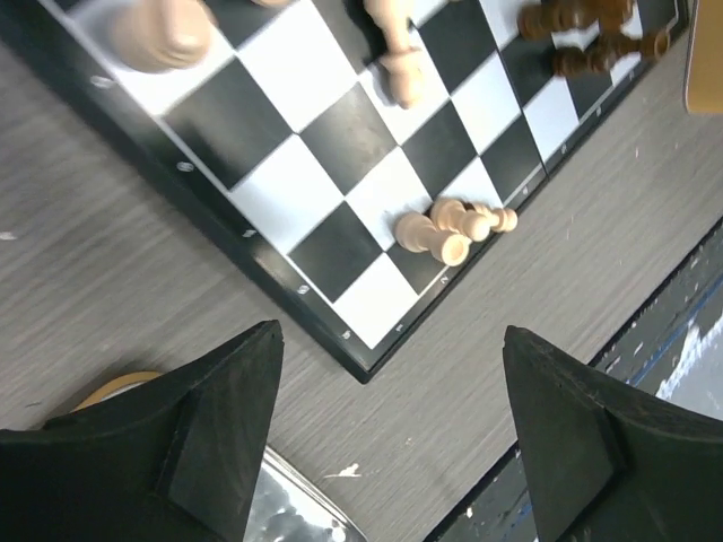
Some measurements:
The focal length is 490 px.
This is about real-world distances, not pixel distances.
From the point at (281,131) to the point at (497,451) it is 26.4 cm.
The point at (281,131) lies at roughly 17.3 cm from the camera.
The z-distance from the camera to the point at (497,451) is 33.0 cm.
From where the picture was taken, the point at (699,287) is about 41.7 cm away.
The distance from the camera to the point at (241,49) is 15.9 cm.
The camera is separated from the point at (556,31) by 20.3 cm.
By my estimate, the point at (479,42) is 20.2 cm from the camera.
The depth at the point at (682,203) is 36.0 cm.
